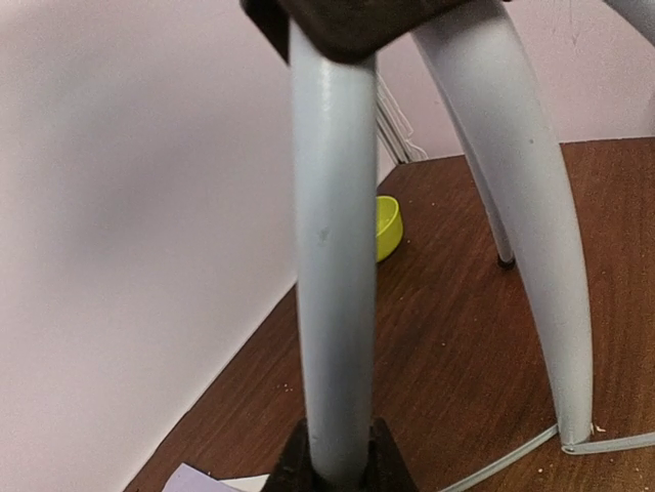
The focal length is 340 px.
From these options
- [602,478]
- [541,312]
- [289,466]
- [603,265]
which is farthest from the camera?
[603,265]

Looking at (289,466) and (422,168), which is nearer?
(289,466)

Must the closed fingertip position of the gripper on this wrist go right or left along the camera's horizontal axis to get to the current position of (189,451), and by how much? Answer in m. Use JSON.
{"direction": "left", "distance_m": 0.192}

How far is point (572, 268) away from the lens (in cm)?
7.9

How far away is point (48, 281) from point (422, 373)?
1.540 ft

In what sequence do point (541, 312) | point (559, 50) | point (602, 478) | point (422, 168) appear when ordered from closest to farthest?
point (541, 312) → point (602, 478) → point (559, 50) → point (422, 168)

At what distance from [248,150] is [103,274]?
0.948 ft

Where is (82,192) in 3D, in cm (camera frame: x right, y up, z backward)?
(-34.3, 8.7, -37.3)

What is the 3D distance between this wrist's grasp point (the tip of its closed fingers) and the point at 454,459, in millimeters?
177

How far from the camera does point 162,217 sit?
0.45 metres

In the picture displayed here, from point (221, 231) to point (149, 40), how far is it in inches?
12.89

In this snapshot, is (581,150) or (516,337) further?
(581,150)

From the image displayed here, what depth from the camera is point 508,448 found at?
197 mm

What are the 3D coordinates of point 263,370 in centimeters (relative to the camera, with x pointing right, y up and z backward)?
(-9.4, -14.7, -42.3)

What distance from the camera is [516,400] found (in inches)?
8.70

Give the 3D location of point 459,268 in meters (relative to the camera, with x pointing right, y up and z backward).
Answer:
(0.135, -0.013, -0.365)

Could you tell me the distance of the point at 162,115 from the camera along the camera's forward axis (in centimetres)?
43.3

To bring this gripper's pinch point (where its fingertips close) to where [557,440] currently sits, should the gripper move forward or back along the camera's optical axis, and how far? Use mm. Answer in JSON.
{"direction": "forward", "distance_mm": 86}

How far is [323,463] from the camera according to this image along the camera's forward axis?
65mm

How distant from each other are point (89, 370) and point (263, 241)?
336 millimetres

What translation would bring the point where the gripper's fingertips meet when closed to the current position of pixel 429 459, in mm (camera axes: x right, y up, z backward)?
(70, -102, -133)

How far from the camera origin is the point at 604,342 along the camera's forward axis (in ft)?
0.67

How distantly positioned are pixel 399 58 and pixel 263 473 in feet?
2.19

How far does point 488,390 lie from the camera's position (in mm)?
242

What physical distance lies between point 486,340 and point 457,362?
0.03 meters

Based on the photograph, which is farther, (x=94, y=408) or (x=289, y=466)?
(x=94, y=408)

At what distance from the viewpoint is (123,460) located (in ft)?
1.31
